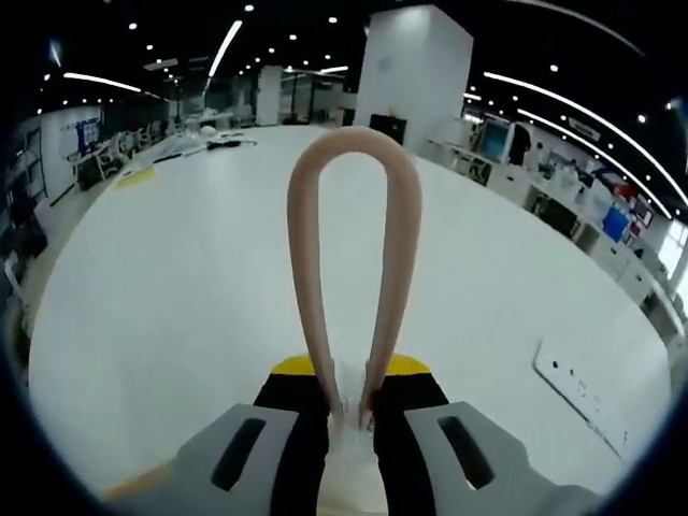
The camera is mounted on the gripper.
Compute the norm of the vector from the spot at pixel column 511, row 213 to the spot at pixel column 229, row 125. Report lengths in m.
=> 5.81 m or so.
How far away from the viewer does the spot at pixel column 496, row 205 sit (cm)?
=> About 52 cm from the camera.
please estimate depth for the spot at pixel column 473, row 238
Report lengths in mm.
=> Its depth is about 341 mm.
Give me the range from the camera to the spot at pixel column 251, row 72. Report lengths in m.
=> Somewhere near 4.11 m.
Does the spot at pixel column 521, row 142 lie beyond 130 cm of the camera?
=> yes
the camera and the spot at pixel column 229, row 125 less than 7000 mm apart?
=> yes
